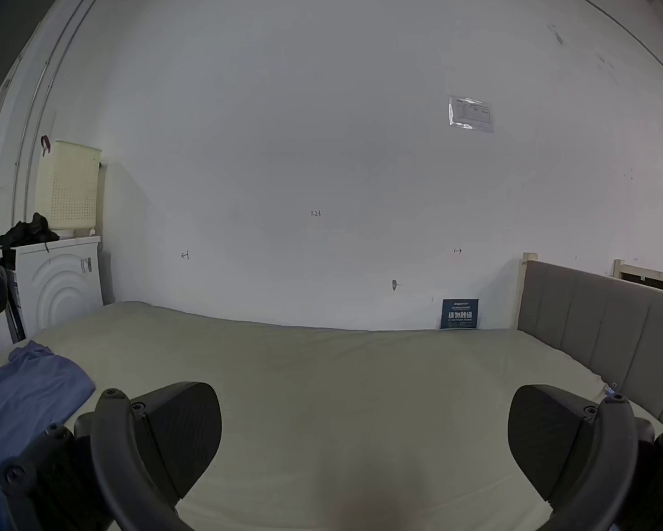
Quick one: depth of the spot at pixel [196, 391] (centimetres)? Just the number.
7.6
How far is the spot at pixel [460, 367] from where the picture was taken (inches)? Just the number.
26.1
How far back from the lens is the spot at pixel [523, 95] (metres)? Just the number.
0.857
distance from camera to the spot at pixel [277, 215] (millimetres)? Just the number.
1059
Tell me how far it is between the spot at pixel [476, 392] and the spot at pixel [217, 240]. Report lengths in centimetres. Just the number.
112.8
